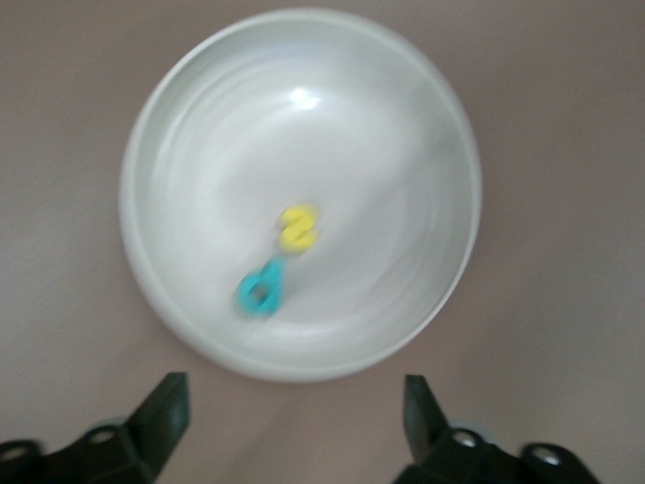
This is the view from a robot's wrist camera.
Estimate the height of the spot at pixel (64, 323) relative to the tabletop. 0 inches
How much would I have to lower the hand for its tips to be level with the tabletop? 3 inches
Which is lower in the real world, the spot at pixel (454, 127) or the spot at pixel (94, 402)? The spot at pixel (94, 402)
